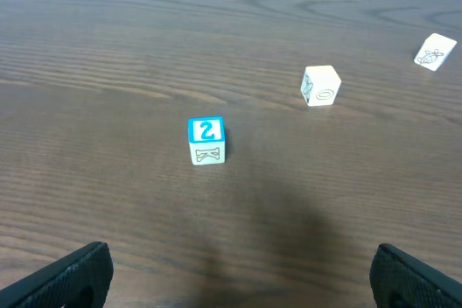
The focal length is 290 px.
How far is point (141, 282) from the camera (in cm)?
19.5
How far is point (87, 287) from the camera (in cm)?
8.2
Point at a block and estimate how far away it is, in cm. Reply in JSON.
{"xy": [321, 81], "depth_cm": 29.0}
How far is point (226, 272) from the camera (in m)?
0.201
